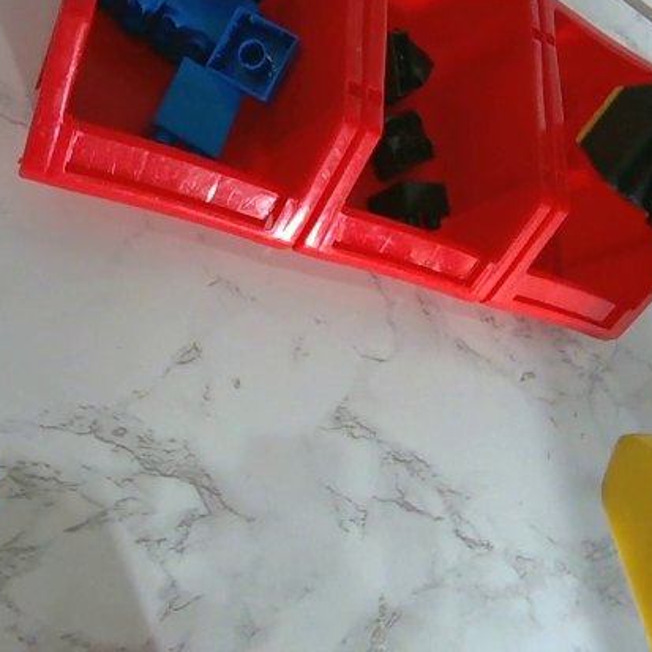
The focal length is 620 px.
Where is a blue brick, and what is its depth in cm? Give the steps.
Pixel: (253, 56)
Edge pixels: (237, 86), (272, 22)
Apparent size = sqrt((272 - 237)**2 + (86 - 22)**2) = 73 px
Actual size ~ 3.2 cm
Depth = focal length * actual size / apparent size = 620 * 3.2 / 73 = 27.2 cm
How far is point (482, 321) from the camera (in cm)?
37.9
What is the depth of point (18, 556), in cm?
22.5
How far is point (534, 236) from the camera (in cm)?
31.8
